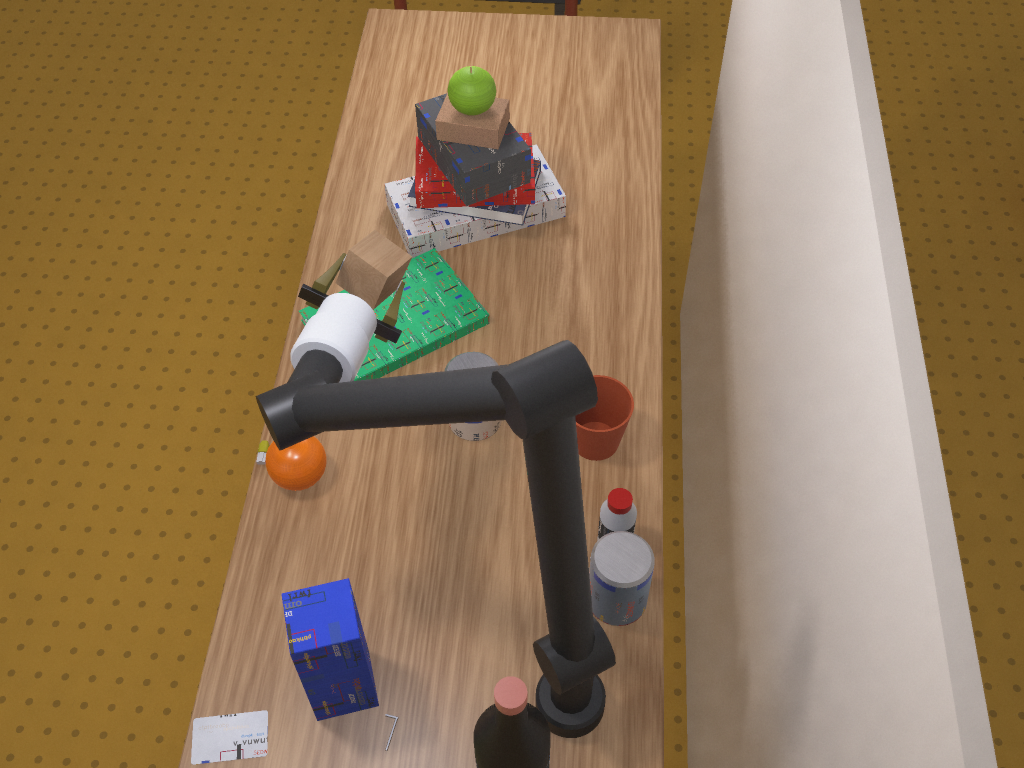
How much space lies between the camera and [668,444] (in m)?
2.55

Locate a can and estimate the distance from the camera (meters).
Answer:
(620, 577), 1.297 meters

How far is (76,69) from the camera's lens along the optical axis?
11.081 feet

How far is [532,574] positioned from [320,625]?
13.07 inches

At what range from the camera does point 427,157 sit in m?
1.73

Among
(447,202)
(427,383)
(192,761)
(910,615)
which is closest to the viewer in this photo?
(910,615)

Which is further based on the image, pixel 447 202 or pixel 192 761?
pixel 447 202

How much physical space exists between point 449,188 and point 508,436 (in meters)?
0.40

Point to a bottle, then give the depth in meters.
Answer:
(617,513), 1.368 meters

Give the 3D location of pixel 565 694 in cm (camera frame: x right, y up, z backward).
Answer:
(5.8, -33.9, -123.6)

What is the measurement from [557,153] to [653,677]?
91.7 cm

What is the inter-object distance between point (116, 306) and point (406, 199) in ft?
4.40

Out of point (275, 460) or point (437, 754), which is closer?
point (437, 754)

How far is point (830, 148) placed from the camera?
1.18 metres

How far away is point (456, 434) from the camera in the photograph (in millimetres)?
1543

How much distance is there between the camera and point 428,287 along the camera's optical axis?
1684mm

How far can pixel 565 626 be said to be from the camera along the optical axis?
1128 millimetres

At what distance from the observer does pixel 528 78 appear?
2.00 m

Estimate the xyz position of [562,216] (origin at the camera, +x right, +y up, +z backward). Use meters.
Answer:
(0.080, 0.265, -1.795)
